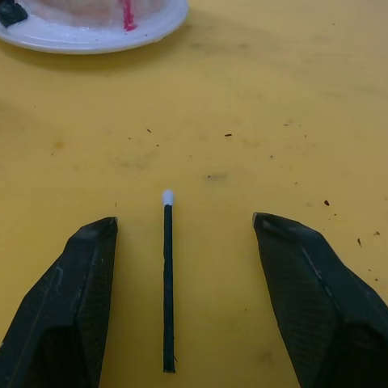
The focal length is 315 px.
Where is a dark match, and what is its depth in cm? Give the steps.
Position in the image: (167, 279)
Edges: (168, 190), (169, 372)
Size in pixels = √((169 - 168)² + (372 - 190)²) = 182 px
True size ≈ 5.7 cm
Distance = focal length · true size / size in pixels = 315 · 5.7 / 182 = 9.9 cm
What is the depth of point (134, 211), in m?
0.107
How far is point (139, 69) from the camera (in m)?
0.161
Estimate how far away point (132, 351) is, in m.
0.080
